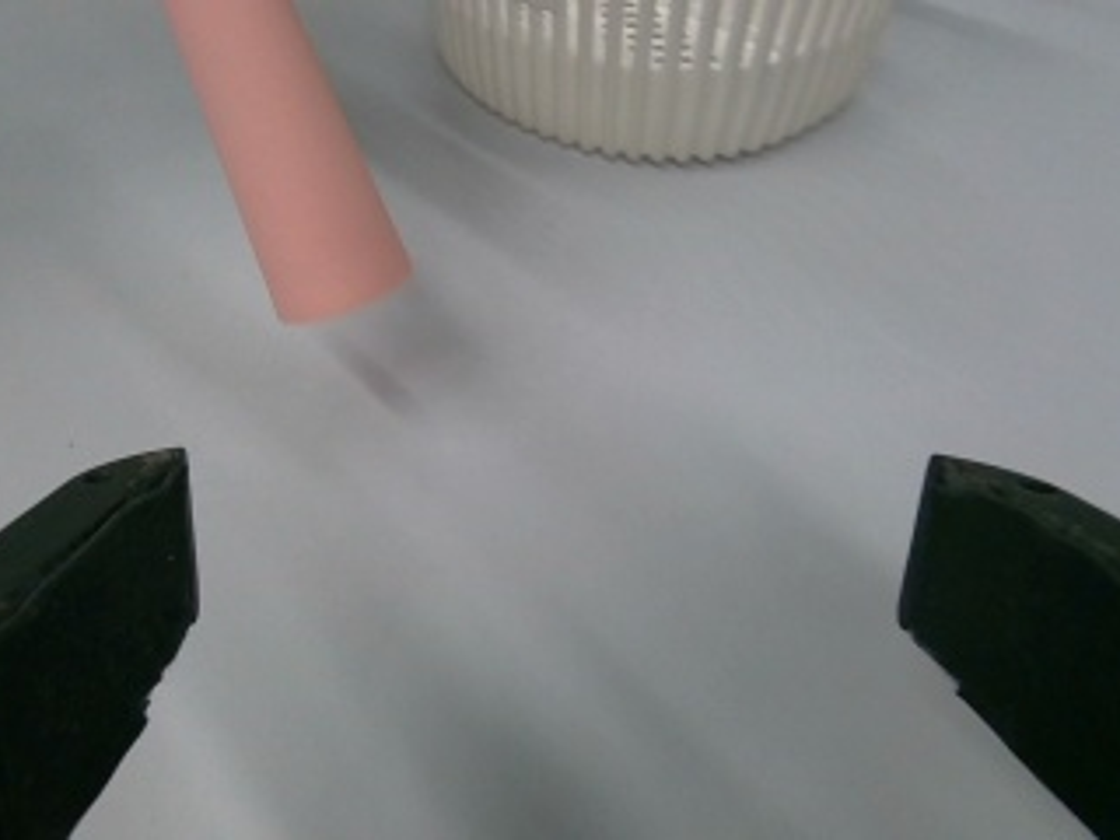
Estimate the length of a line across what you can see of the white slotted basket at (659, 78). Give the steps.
Physical size ≈ 12.1 cm
Opposite edges: (460, 80), (859, 80)
Size in pixels = 859 - 460 = 399 px
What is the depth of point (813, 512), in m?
0.155
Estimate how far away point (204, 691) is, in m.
0.144
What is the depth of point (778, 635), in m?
0.141
